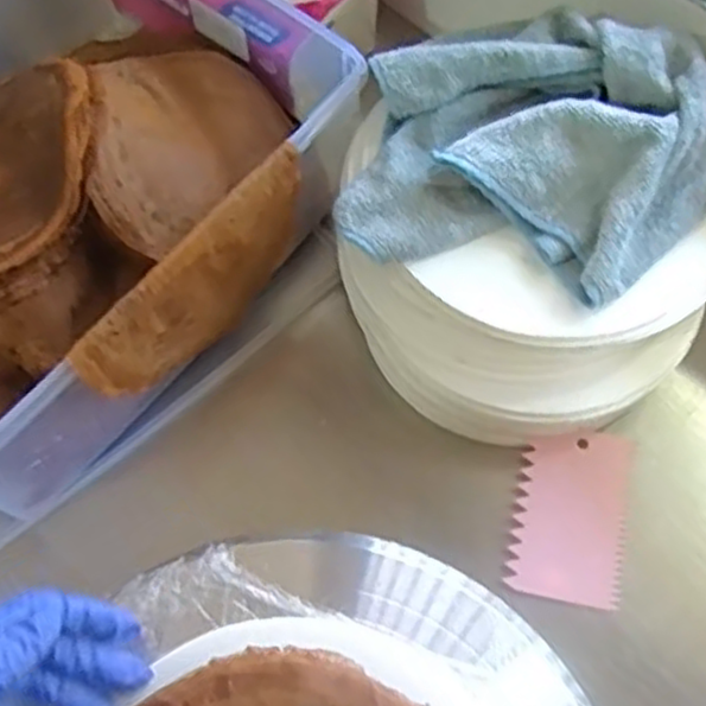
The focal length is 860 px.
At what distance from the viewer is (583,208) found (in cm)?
48.5

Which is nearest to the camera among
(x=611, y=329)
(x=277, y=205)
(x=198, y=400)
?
(x=611, y=329)

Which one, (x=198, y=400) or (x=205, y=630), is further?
(x=198, y=400)

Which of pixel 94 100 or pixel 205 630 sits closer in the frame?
pixel 205 630

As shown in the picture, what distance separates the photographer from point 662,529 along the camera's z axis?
539 millimetres

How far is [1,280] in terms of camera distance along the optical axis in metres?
0.531

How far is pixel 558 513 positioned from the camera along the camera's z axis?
0.545 meters

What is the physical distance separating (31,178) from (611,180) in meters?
0.345

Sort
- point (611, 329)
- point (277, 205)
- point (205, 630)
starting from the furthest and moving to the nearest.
1. point (277, 205)
2. point (611, 329)
3. point (205, 630)

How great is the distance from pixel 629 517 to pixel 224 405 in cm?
28.3

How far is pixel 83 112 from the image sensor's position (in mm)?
530

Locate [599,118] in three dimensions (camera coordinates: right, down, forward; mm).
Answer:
(135, -129, 469)

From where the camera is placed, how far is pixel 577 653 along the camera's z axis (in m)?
0.514

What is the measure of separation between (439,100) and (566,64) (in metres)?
0.076

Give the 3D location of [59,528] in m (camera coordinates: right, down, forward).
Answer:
(-0.194, 0.116, 0.576)

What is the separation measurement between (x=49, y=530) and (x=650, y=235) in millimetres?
422

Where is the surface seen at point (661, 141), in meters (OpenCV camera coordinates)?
(0.163, -0.112, 0.452)

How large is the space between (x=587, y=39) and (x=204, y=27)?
28.9 cm

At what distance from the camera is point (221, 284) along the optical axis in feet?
1.737

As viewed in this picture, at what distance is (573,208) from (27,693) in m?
0.368

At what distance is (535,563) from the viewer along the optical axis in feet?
1.755

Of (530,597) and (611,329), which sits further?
(530,597)

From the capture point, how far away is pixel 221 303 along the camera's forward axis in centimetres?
54.3
